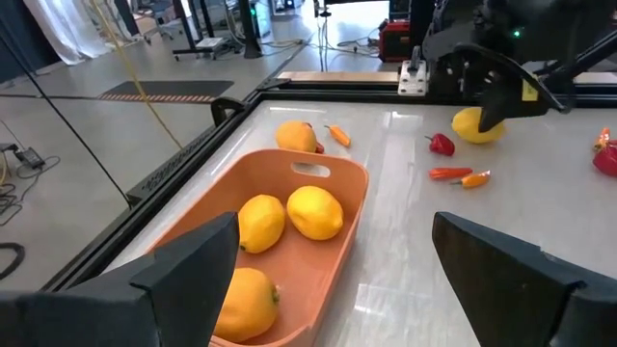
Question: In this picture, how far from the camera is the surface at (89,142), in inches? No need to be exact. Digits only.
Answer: 101

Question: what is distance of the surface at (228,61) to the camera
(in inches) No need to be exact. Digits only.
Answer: 158

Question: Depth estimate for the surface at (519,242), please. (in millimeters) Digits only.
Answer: 80

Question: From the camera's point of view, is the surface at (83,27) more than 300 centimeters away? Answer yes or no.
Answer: yes

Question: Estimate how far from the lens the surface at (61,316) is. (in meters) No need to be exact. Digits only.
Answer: 0.04

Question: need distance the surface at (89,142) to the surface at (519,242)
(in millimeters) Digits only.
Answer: 3126

